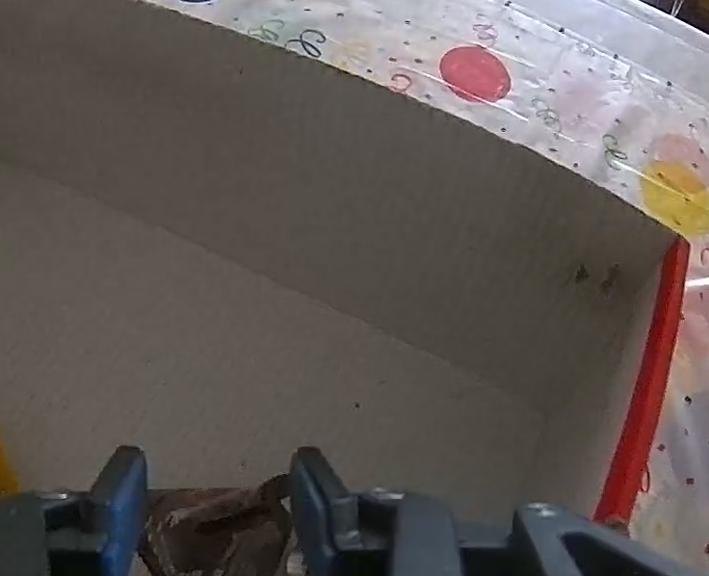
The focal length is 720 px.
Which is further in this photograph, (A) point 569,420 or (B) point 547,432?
(B) point 547,432

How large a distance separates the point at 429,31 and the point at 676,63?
17.4 cm

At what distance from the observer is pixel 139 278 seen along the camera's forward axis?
27.6 centimetres

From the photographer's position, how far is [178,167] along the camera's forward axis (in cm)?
26.0

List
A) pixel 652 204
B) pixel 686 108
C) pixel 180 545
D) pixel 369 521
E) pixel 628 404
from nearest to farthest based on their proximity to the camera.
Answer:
1. pixel 369 521
2. pixel 628 404
3. pixel 180 545
4. pixel 652 204
5. pixel 686 108

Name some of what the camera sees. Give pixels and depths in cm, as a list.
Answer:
- brown chocolate packet (222, 565): 19.6 cm

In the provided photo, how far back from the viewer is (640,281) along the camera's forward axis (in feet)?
0.661

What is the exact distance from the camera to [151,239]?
287 mm

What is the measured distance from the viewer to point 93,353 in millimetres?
256

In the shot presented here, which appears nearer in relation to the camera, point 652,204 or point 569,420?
point 569,420

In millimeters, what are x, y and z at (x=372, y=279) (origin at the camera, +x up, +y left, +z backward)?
(3, -6, -259)

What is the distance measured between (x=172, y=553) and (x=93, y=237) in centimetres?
14.4

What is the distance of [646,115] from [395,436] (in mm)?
257

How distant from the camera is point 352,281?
0.266 m

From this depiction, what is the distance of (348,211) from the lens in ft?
0.788

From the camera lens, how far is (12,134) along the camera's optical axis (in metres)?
0.287

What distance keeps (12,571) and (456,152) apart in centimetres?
16.8

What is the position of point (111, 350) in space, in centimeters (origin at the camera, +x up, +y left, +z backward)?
(-2.3, 9.1, -25.8)
